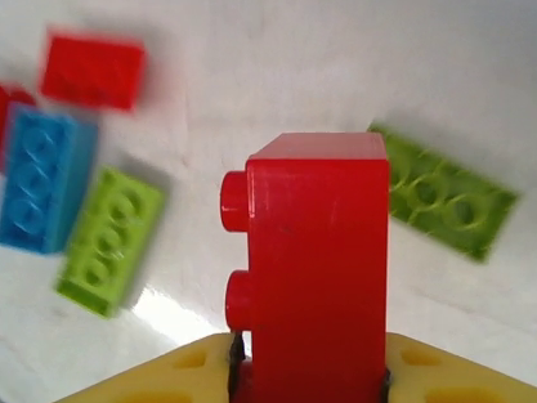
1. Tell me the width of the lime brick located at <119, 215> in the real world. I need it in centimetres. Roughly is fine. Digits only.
3
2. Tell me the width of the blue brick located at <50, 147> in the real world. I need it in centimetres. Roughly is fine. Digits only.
4
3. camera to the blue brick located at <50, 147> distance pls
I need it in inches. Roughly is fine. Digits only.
9
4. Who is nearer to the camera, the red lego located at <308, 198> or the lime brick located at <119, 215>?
red lego
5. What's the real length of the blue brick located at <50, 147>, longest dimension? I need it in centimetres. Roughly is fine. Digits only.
6
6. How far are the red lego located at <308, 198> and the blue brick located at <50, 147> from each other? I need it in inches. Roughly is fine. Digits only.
8
